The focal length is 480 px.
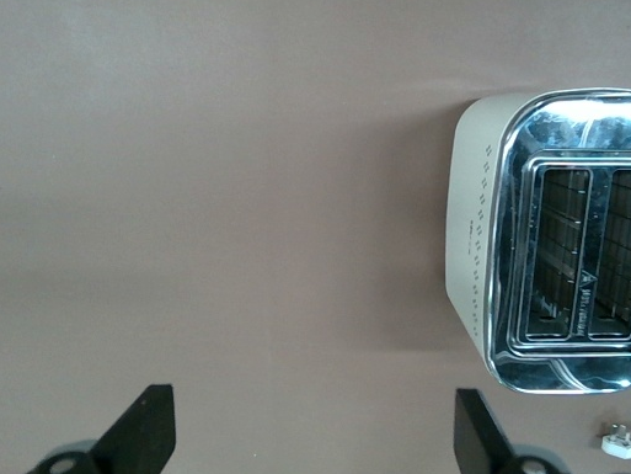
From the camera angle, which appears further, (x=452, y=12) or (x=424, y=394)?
(x=424, y=394)

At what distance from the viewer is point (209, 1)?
485mm

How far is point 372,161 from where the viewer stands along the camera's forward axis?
520 mm

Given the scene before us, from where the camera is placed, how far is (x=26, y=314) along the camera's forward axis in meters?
0.588

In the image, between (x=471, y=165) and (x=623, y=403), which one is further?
(x=623, y=403)

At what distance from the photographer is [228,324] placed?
1.900 ft

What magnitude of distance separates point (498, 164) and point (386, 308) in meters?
0.265

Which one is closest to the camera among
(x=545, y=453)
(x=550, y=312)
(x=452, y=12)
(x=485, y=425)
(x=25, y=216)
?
(x=485, y=425)

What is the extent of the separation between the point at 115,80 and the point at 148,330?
0.287 meters

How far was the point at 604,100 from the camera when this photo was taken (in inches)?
12.64

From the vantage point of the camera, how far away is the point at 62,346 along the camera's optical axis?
59.7 centimetres

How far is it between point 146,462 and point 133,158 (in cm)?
45.0

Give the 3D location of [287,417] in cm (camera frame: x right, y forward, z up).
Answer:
(-3.5, 61.0, -22.9)

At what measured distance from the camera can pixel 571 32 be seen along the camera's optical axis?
47.4cm

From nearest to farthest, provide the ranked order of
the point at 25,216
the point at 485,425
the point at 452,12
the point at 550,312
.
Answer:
the point at 485,425 < the point at 550,312 < the point at 452,12 < the point at 25,216

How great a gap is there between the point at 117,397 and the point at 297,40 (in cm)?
47.8

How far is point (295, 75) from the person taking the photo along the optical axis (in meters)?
0.500

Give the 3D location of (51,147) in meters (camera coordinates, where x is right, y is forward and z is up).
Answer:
(-0.287, 0.534, 0.098)

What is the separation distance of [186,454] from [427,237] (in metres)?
0.417

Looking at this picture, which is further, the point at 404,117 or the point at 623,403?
the point at 623,403

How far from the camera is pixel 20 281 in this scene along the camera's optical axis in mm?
577

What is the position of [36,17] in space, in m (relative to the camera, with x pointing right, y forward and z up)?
(-0.285, 0.499, 0.224)

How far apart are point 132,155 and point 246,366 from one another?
28.0cm
